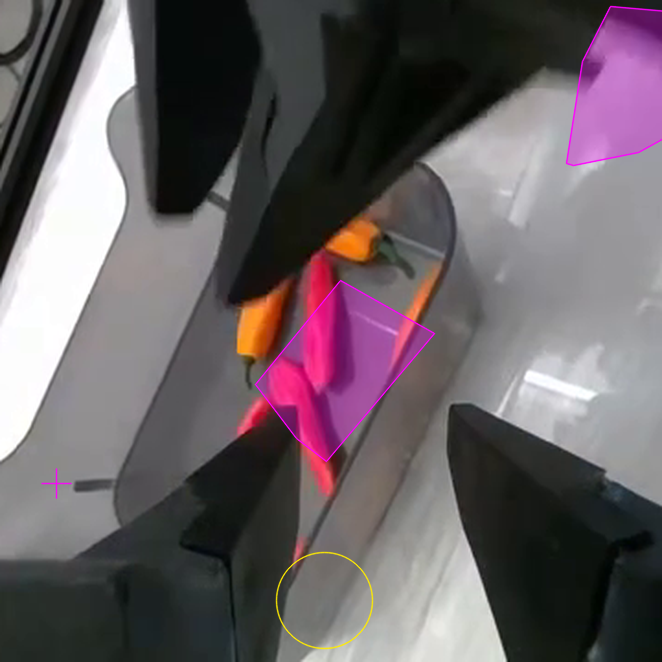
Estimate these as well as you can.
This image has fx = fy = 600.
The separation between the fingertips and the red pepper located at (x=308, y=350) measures 13.5 cm.
